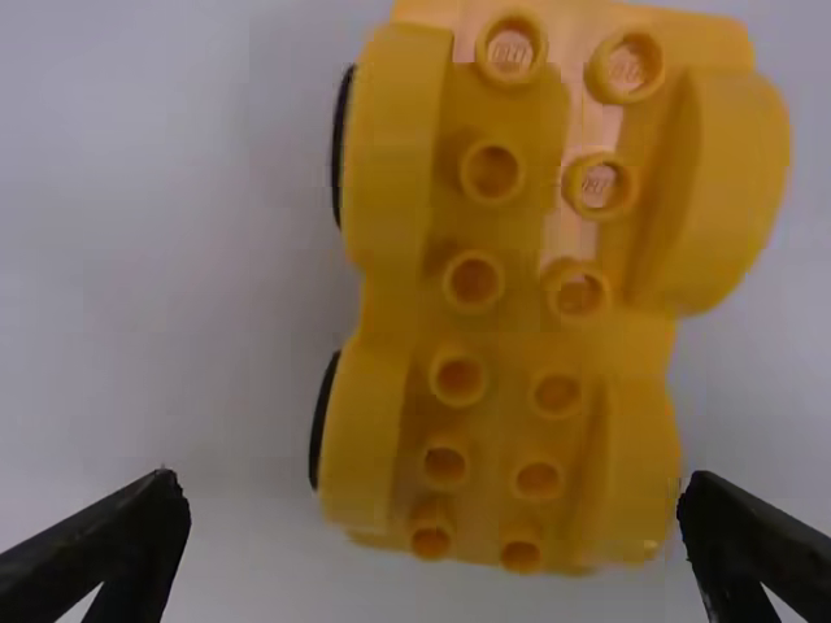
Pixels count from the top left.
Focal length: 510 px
Query: Across and up/down, how far is the yellow car-like block at pixel (561, 171) from where the TCP is pointing?
Result: Roughly 1.8 cm to the right and 6.0 cm up.
